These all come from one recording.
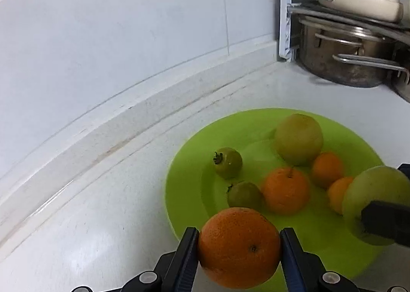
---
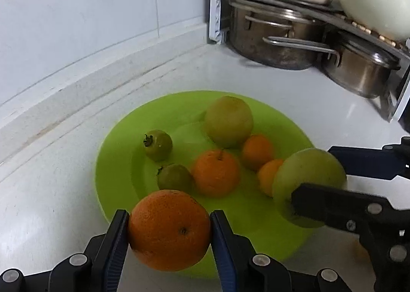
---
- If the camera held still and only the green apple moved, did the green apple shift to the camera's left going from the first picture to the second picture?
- Yes.
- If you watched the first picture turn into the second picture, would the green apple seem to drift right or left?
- Left.
